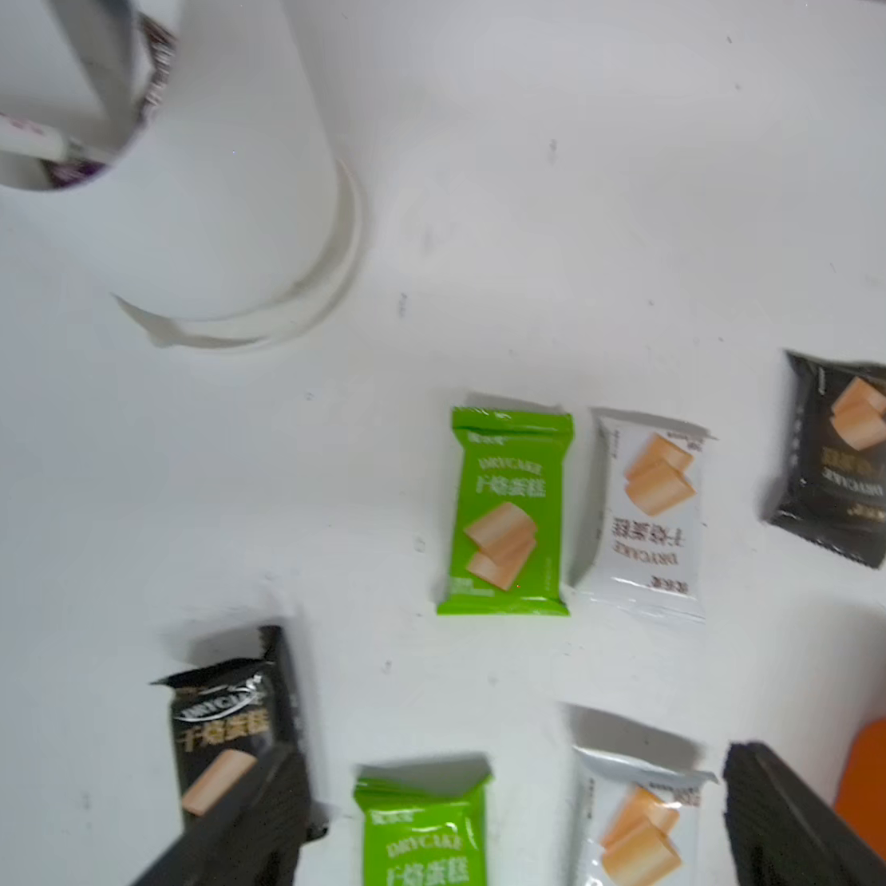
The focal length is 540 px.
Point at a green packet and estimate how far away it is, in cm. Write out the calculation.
Pixel: (503, 575)
Edges: (502, 613), (509, 411)
Span in pixels = √((509 − 502)² + (613 − 411)²) = 202 px
Physical span ≈ 7.9 cm
Distance = focal length × physical span ÷ span in pixels = 540 × 7.9 ÷ 202 = 21.1 cm
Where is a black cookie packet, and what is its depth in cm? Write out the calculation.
Pixel: (832, 508)
Edges: (827, 547), (851, 362)
Span in pixels = √((851 − 827)² + (547 − 362)²) = 187 px
Physical span ≈ 8.2 cm
Distance = focal length × physical span ÷ span in pixels = 540 × 8.2 ÷ 187 = 23.7 cm
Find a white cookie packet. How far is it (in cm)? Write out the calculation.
Pixel: (641, 575)
Edges: (638, 612), (662, 420)
Span in pixels = √((662 − 638)² + (612 − 420)²) = 193 px
Physical span ≈ 7.7 cm
Distance = focal length × physical span ÷ span in pixels = 540 × 7.7 ÷ 193 = 21.5 cm
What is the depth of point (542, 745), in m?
0.21
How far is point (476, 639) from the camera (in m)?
0.22
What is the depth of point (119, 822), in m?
0.20
